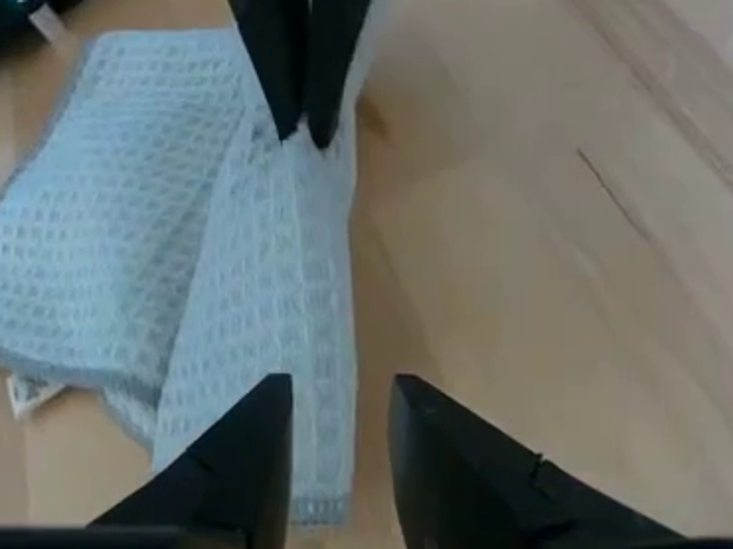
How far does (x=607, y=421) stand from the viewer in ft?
0.576

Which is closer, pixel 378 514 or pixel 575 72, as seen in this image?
pixel 378 514

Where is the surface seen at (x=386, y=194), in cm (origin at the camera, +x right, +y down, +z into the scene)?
(0.6, -2.8, 23.1)

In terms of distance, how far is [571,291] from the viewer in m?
0.196

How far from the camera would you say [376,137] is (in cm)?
24.5

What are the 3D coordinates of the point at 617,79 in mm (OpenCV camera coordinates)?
(84, -66, 230)

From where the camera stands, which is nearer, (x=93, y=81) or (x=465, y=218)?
(x=465, y=218)

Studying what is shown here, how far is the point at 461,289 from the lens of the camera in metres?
0.205

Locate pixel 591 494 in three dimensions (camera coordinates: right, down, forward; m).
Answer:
(0.023, 0.023, 0.068)

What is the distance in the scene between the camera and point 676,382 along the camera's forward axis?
17.6 cm

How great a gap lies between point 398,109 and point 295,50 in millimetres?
101

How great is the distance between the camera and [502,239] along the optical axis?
210 mm

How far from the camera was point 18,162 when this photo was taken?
0.954ft

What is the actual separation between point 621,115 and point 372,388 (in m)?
0.121

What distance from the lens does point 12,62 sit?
33.9 centimetres

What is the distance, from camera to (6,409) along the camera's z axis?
0.740 ft

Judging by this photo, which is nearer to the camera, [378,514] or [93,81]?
[378,514]

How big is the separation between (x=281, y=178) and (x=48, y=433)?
0.133m

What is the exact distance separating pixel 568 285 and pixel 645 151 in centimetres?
5.3

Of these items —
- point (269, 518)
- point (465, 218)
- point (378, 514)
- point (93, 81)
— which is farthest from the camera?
point (93, 81)

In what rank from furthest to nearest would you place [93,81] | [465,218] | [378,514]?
[93,81], [465,218], [378,514]

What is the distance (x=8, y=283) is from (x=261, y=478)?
216 mm

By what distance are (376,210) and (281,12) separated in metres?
0.093
